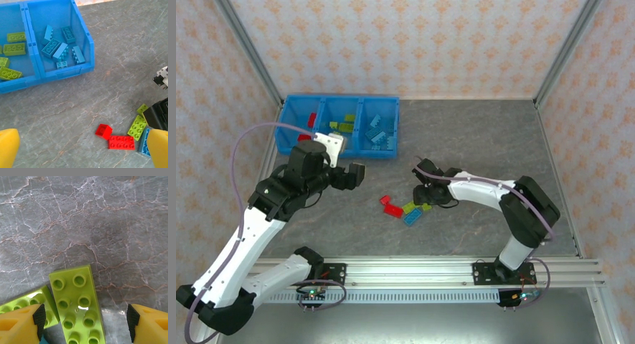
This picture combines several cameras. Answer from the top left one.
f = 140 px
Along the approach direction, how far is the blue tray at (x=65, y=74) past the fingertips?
It's 29.0 centimetres.
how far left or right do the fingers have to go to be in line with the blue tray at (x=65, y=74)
I'd say 4.9 centimetres left.
